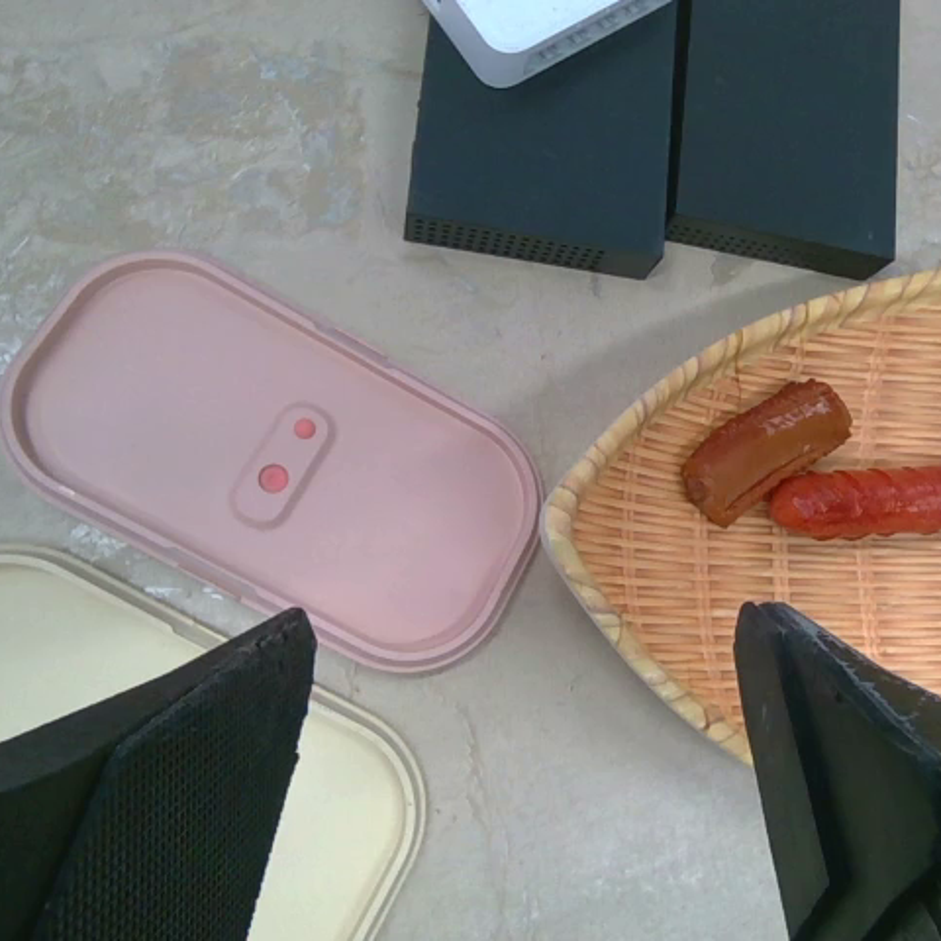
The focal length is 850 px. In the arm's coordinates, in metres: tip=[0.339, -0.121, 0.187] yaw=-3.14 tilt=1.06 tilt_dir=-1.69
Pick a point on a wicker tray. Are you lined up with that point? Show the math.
Wicker tray: pixel (932, 598)
Going straight down, the gripper lands at: (458, 635)
Gap right in the image ≈ 0.197 m
Gap up in the image ≈ 0.017 m
Image right, in the arm's axes = (cos(yaw), sin(yaw)) = (cos(-3.14), sin(-3.14)) = (-1.000, -0.002)
Image up, in the arm's axes = (-sin(yaw), cos(yaw)) = (0.002, -1.000)
Move = gap right × image right + gap up × image up = 0.197 × (-1.000, -0.002) + 0.017 × (0.002, -1.000) = (-0.197, -0.017) m
Goal = tip + move = (0.339, -0.121) + (-0.197, -0.017) = (0.142, -0.138) m
Length of the move = √((-0.197)² + (-0.017)²) = 0.198 m
Lined up (within 0.02 m)? 0.198 ≥ 0.02, so no
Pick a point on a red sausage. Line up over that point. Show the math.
Red sausage: pixel (849, 504)
Going straight down, the gripper lands at: (458, 635)
Gap right in the image ≈ 0.144 m
Gap up in the image ≈ 0.050 m
Image right, in the arm's axes = (cos(yaw), sin(yaw)) = (cos(-3.14), sin(-3.14)) = (-1.000, -0.002)
Image up, in the arm's axes = (-sin(yaw), cos(yaw)) = (0.002, -1.000)
Move = gap right × image right + gap up × image up = 0.144 × (-1.000, -0.002) + 0.050 × (0.002, -1.000) = (-0.144, -0.050) m
Goal = tip + move = (0.339, -0.121) + (-0.144, -0.050) = (0.195, -0.171) m
Length of the move = √((-0.144)² + (-0.050)²) = 0.152 m
Lined up already (within 0.02 m)? 0.152 ≥ 0.02, so no
